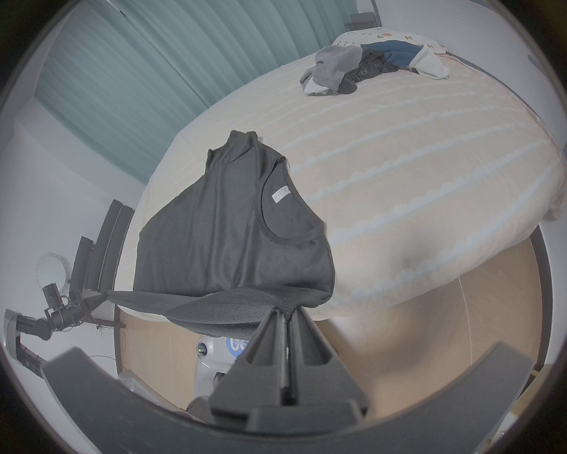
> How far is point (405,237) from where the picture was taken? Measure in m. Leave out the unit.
0.155
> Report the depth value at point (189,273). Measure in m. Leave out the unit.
0.265
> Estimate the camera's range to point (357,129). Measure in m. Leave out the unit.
0.252
